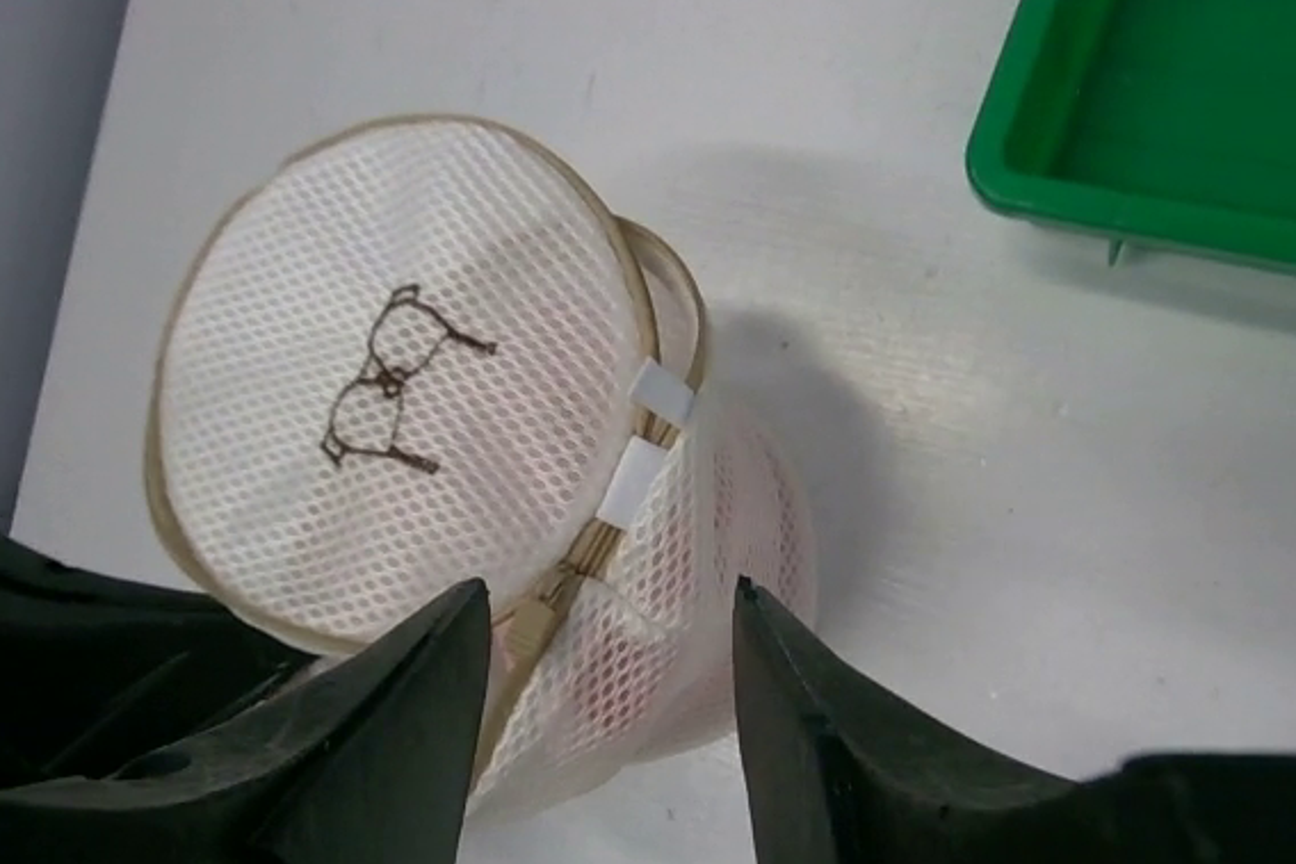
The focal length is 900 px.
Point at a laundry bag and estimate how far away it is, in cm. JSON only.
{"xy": [430, 375], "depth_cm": 25.2}
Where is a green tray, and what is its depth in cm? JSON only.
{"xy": [1164, 106], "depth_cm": 31.6}
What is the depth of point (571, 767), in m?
0.25
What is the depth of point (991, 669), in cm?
33.0
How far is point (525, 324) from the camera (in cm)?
24.4
